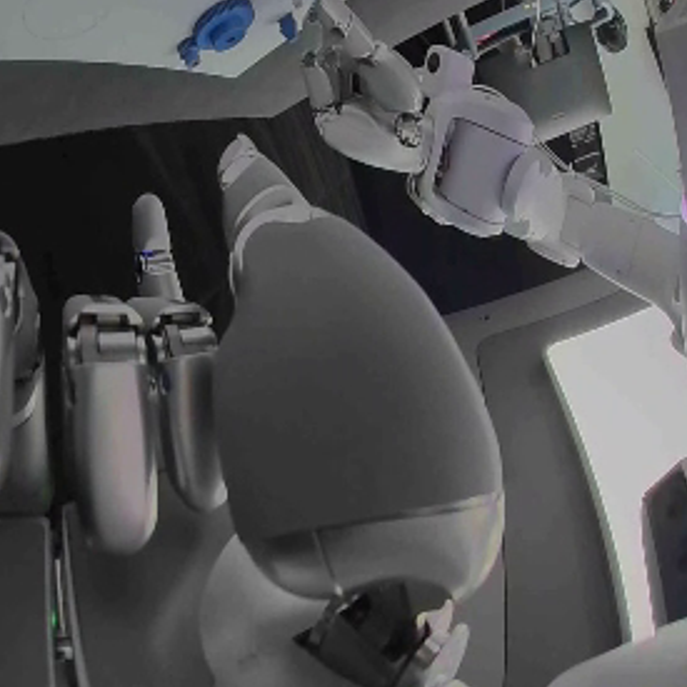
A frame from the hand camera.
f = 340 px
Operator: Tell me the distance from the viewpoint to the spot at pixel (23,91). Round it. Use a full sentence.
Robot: The range from the camera to the spot at pixel (23,91) is 14 cm.
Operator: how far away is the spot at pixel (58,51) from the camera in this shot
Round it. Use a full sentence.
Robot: The camera sees the spot at pixel (58,51) at a depth of 13 cm.
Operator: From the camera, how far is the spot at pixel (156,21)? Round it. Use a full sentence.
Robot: The range from the camera to the spot at pixel (156,21) is 18 cm.
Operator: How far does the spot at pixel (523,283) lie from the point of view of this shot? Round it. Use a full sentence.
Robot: From where the picture was taken, the spot at pixel (523,283) is about 274 cm away.
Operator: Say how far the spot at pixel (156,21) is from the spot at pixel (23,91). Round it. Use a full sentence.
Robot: The distance of the spot at pixel (156,21) from the spot at pixel (23,91) is about 12 cm.
